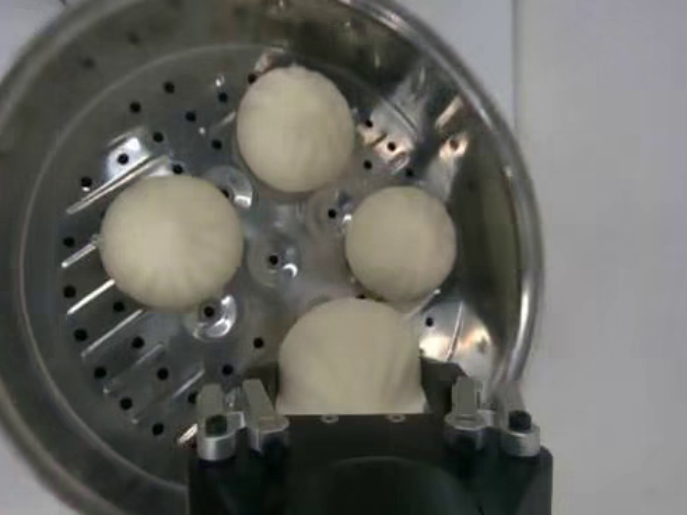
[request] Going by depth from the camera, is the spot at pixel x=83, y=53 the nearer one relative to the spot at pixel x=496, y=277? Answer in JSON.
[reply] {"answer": true}
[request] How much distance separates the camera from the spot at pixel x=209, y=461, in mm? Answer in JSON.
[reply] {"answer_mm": 139}
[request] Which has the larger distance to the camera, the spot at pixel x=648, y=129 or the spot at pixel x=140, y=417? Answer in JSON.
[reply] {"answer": "spot at pixel x=648, y=129"}
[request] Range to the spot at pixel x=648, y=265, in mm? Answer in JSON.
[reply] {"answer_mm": 564}
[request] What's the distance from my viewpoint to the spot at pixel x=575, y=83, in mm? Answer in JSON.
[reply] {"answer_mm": 535}
